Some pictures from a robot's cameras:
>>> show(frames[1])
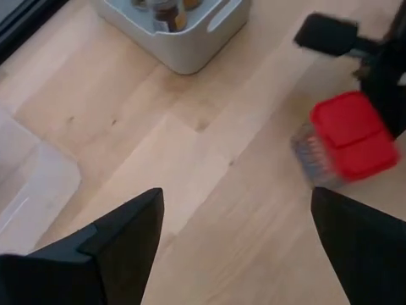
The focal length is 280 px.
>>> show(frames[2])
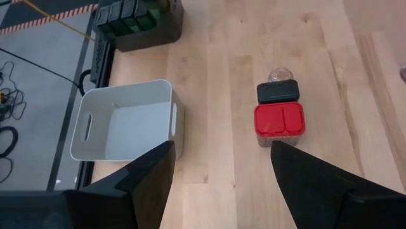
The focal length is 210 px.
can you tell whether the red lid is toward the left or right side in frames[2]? right
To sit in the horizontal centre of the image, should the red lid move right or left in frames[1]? left
